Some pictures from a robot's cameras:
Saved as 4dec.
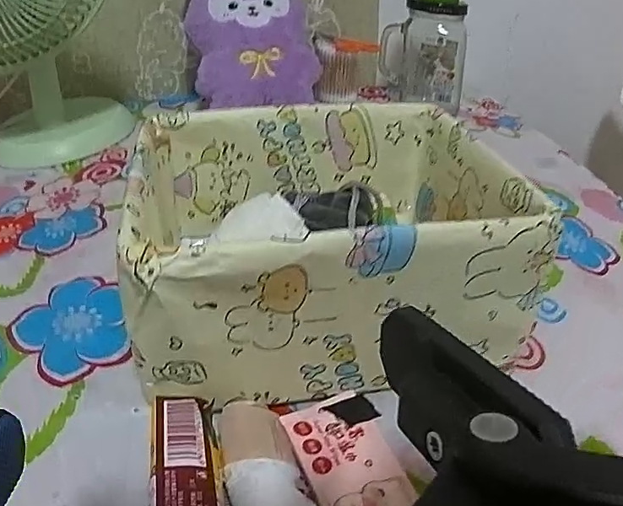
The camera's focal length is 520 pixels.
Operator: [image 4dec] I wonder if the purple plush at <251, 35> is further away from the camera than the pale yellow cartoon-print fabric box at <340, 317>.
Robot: yes
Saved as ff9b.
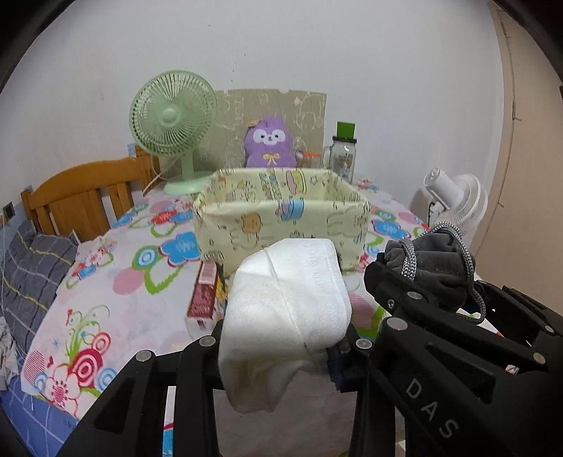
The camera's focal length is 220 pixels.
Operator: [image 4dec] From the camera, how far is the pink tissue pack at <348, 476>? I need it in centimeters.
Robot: 20.4 centimetres
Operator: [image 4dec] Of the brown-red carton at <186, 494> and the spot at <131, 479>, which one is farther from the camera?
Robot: the spot at <131, 479>
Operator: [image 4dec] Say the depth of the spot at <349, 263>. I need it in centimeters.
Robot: 19.9 centimetres
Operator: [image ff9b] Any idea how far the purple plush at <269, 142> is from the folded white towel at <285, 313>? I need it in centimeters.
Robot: 56.3 centimetres
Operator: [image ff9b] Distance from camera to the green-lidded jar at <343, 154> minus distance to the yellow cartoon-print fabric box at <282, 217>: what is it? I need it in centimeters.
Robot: 33.7 centimetres
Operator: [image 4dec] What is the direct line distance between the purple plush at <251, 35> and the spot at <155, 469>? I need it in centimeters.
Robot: 47.2 centimetres
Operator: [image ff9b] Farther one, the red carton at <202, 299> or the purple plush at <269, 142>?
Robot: the purple plush
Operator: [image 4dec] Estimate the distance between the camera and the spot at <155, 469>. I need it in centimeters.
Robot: 16.0 centimetres
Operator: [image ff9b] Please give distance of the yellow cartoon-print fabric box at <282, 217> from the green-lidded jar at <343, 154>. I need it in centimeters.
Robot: 44.0 centimetres
